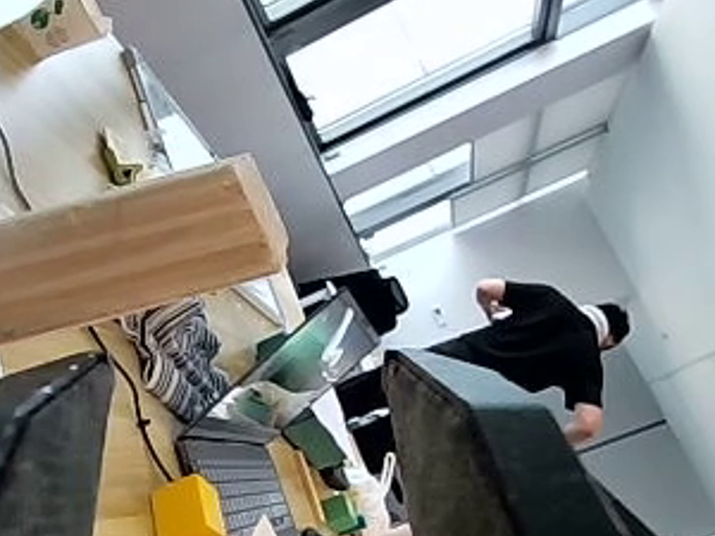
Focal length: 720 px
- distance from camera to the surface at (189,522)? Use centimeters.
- Somewhere near 62.1 cm.
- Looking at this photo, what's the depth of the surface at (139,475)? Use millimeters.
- It's about 648 mm away.
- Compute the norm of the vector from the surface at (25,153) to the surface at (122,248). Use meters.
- It comes to 0.695 m.
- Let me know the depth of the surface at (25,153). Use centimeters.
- It's roughly 71.8 cm from the lens.
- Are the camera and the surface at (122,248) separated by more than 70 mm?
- Yes.
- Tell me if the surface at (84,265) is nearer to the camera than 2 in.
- No.
